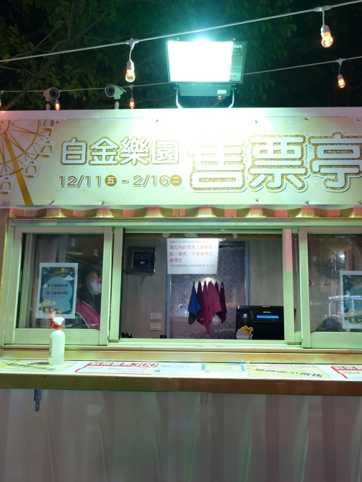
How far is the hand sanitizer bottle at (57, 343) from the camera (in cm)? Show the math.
Edges: (58, 316), (56, 364)
Actual span: about 23.9 cm
Span in pixels = sqrt((58 - 56)^2 + (364 - 316)^2) = 48 px
Focal length: about 410 px
Depth = focal length * actual span / span in pixels = 410 * 23.9 / 48 = 204.1 cm
